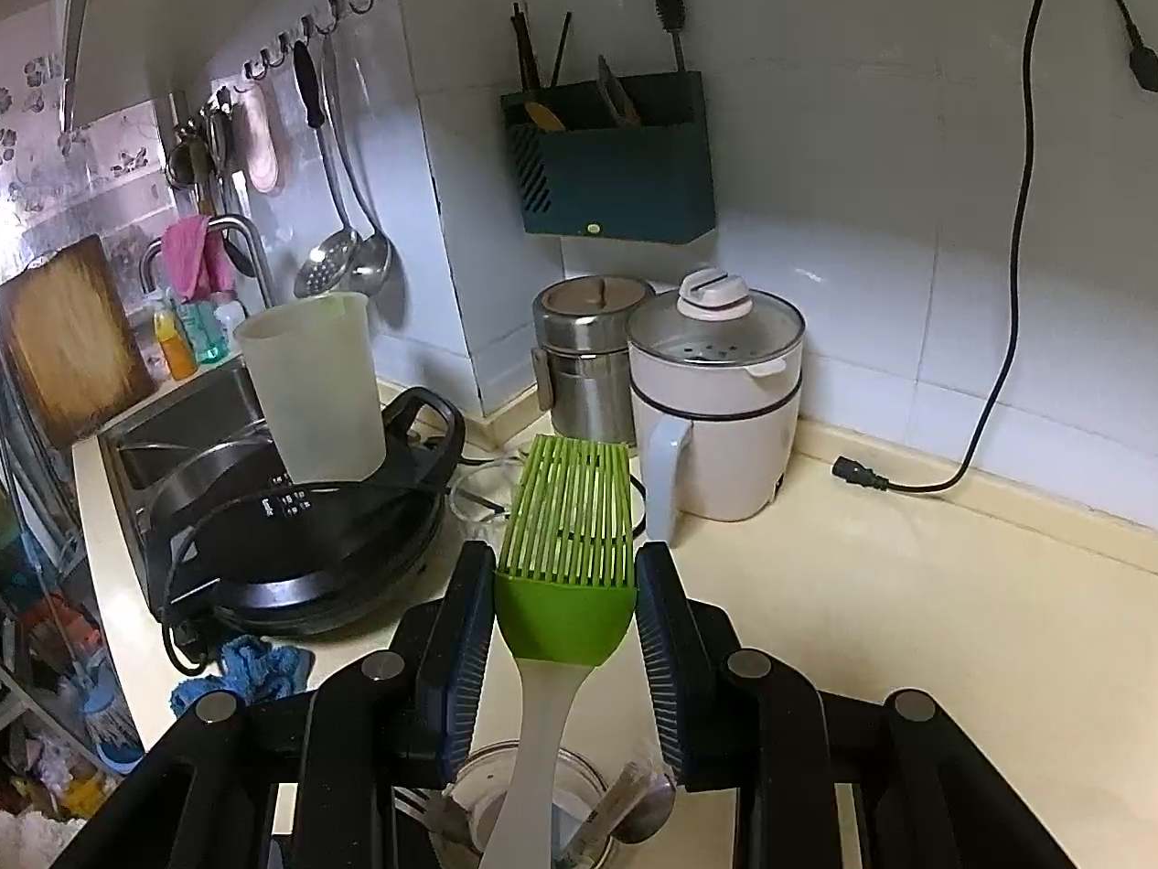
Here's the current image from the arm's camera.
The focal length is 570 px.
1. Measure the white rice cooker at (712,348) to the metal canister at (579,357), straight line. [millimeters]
169 millimeters
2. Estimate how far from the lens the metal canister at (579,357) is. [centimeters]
58 centimeters
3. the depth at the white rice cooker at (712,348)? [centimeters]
45 centimeters
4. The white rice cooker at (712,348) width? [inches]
6 inches
